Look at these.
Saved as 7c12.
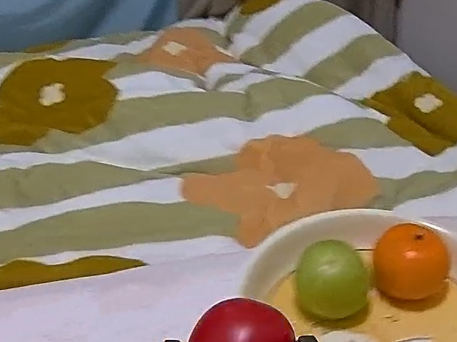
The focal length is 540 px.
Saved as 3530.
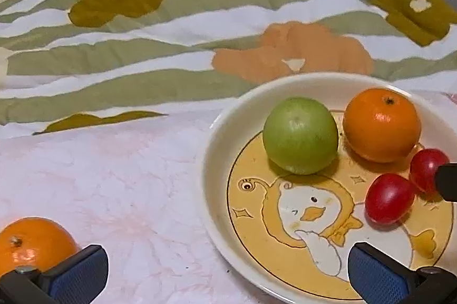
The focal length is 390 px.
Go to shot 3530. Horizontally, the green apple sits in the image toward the right.
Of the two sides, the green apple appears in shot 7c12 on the right.
